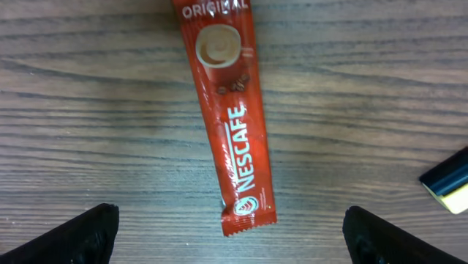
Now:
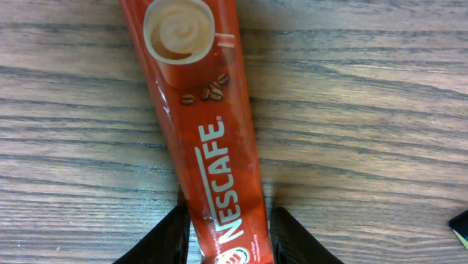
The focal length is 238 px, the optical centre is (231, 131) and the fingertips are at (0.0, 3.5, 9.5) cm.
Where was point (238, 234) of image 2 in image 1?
[251, 186]
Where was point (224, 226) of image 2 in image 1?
[242, 180]
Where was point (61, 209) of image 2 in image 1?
[117, 172]
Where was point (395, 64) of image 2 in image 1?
[371, 63]
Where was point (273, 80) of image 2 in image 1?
[285, 78]
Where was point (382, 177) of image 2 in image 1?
[366, 144]
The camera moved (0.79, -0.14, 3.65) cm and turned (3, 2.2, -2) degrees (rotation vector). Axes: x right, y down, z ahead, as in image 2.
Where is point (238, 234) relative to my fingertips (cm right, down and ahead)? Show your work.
Match in image 1: (251, 186)
Lens distortion: small
Without the rotation = (251, 186) rotated by (-3, -2.2, 2) degrees = (240, 200)
Parallax in y = 200 - 234 = -34 px
Pixels from centre = 200 - 131 = 69 px
Depth = (focal length × move down - pixels from centre × move ahead) / parallax = (238 × (-0.14) - 69 × 3.65) / (-34) = (-33.32 - 251.85) / (-34) = -285.17 / (-34) = 8.4 cm
Right of the camera = (x - centre x) × depth / focal length = (238 - 231) × 8.4 / 238 = 0.2 cm
Down from the camera = (y - centre y) × depth / focal length = (234 - 131) × 8.4 / 238 = 3.6 cm
From the fingertips = (right, down, depth) - fingertips = (0.2, 3.6, 8.4) - (0.0, 3.5, 9.5) = (0.2, 0.1, -1.1) cm
Would closing now pinch that exact spot? yes
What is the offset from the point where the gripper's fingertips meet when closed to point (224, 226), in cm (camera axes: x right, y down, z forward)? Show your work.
Match in image 1: (242, 180)
Lens distortion: small
Without the rotation = (242, 180) rotated by (-3, -2.2, 2) degrees = (231, 193)
Parallax in y = 193 - 226 = -33 px
Pixels from centre = 193 - 131 = 62 px
Depth = (focal length × move down - pixels from centre × move ahead) / parallax = (238 × (-0.14) - 62 × 3.65) / (-33) = (-33.32 - 226.3) / (-33) = -259.62 / (-33) = 7.9 cm
Right of the camera = (x - centre x) × depth / focal length = (224 - 231) × 7.9 / 238 = -0.2 cm
Down from the camera = (y - centre y) × depth / focal length = (226 - 131) × 7.9 / 238 = 3.2 cm
From the fingertips = (right, down, depth) - fingertips = (-0.2, 3.2, 7.9) - (0.0, 3.5, 9.5) = (-0.2, -0.3, -1.6) cm
Would closing now pinch that exact spot? yes
